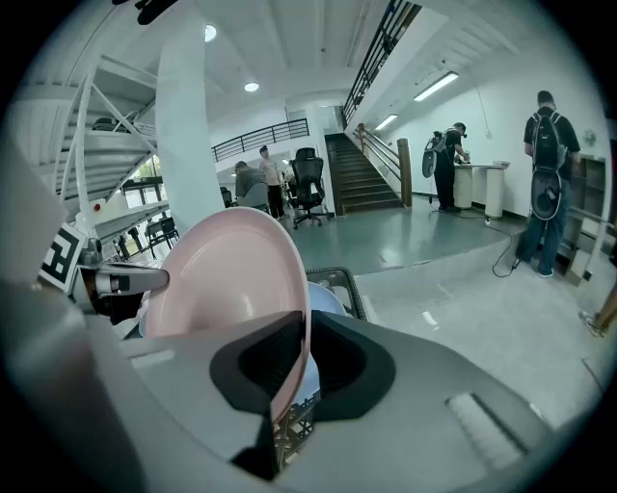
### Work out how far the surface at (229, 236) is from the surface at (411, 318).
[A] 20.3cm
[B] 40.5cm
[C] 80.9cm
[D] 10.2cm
C

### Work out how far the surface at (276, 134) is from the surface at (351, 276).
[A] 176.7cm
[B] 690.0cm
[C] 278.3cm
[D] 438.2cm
B

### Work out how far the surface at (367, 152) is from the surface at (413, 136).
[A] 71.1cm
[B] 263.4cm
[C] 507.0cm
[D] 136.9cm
D

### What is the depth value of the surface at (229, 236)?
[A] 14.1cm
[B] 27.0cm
A

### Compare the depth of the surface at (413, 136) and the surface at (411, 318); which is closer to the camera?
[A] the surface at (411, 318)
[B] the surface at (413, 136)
A

